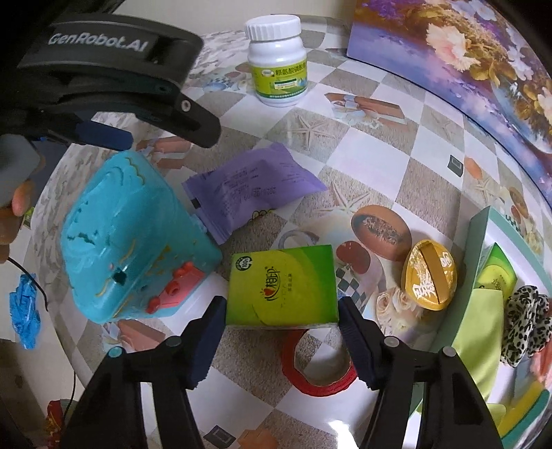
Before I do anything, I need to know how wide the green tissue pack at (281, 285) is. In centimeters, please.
6 centimeters.
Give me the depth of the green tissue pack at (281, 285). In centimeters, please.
11 centimeters.
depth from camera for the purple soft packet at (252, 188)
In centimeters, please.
14 centimeters.
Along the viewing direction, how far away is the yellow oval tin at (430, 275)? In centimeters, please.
12 centimeters.
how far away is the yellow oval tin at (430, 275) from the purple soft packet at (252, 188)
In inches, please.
5 inches.
